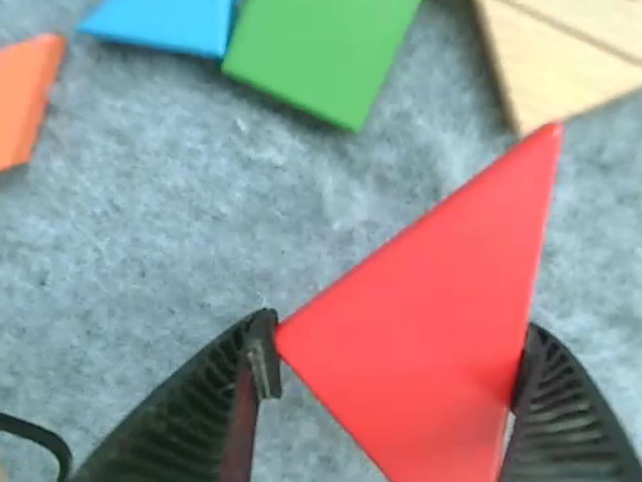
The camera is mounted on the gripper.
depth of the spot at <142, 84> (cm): 14.1
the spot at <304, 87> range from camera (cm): 12.9
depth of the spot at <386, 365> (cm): 11.1
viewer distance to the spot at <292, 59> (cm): 12.6
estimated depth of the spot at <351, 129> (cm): 13.3
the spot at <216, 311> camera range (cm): 16.2
